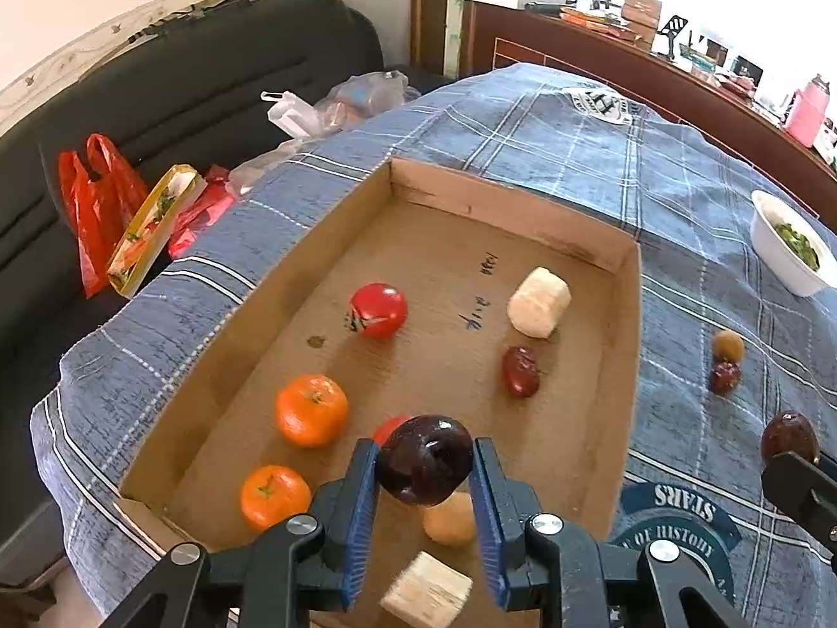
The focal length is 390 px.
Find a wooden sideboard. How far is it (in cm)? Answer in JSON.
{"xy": [666, 83], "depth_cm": 58.7}
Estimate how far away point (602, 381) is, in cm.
22.1
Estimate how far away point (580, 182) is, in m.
0.349
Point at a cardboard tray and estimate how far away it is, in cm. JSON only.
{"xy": [628, 377], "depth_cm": 19.6}
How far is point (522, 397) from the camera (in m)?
0.215
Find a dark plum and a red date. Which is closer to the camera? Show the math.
Dark plum: at (425, 460), depth: about 10.5 cm
Red date: at (520, 371), depth: about 20.7 cm
Comparison: 10.5 < 20.7
Answer: dark plum
